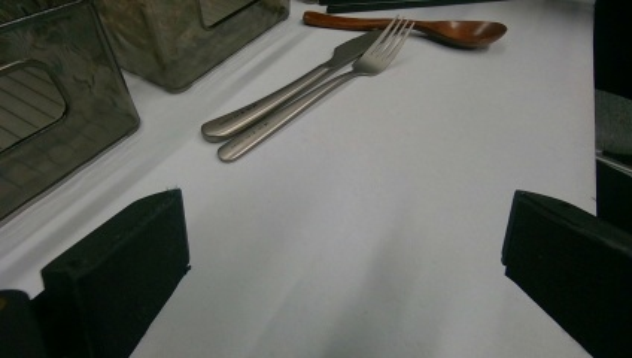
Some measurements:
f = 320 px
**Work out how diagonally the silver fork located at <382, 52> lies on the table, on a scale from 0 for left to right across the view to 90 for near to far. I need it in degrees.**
52

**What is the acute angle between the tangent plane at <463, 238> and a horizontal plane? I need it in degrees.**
0

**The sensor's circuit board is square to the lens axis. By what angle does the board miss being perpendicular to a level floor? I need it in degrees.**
52

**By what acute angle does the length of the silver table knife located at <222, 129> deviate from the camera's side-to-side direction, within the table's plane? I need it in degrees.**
50

